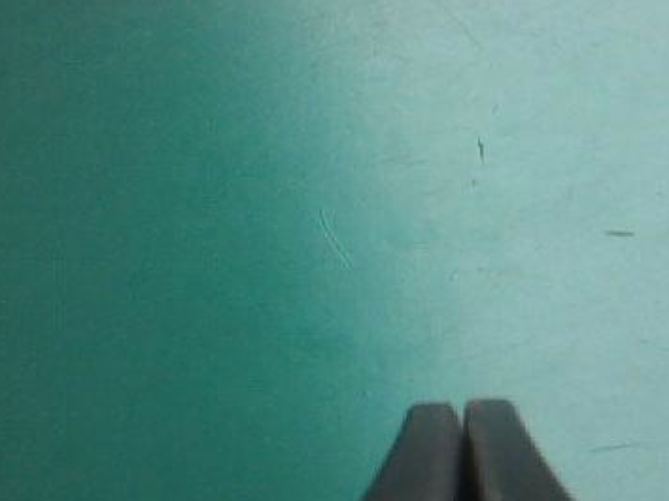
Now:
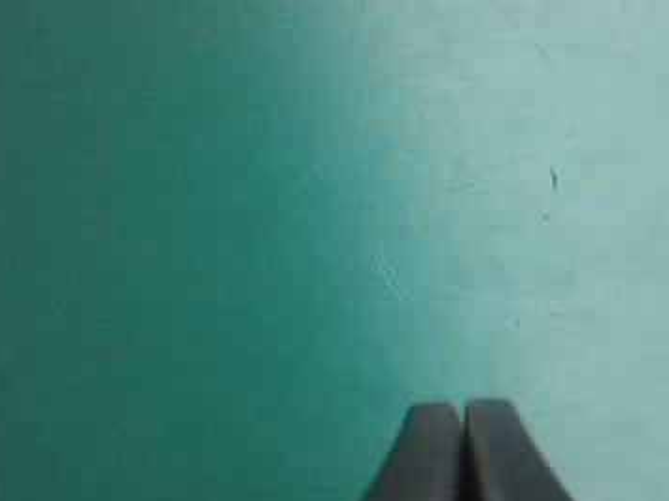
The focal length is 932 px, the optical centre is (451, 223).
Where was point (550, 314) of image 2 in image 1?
[480, 270]
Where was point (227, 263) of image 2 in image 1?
[184, 235]
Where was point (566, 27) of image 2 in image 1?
[489, 9]
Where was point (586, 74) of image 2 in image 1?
[508, 52]
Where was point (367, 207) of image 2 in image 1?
[311, 179]
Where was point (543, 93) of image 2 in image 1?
[469, 70]
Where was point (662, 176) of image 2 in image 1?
[577, 143]
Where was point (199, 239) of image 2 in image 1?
[157, 213]
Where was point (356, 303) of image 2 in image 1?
[304, 266]
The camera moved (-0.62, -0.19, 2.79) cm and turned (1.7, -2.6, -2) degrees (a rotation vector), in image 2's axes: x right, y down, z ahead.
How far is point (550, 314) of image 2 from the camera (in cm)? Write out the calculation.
Match in image 1: (480, 270)
Lens distortion: small
Corrected for the turn = (480, 270) rotated by (-1.7, 2.6, 2) degrees = (520, 300)
Parallax in x = 520 − 550 = -30 px
Pixels from centre = 520 − 451 = 69 px
Depth = (focal length × move right − pixels from centre × move ahead) ÷ parallax = (932 × (-0.62) − 69 × 2.79) ÷ (-30) = (-577.84 − 192.51) ÷ (-30) = -770.35 ÷ (-30) = 25.7 cm
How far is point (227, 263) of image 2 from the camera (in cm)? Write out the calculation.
Match in image 1: (184, 235)
Lens distortion: small
Corrected for the turn = (184, 235) rotated by (-1.7, 2.6, 2) degrees = (228, 254)
Parallax in y = 254 − 263 = -9 px, too small to triangulate
Estimated depth ≈ 26.5 cm
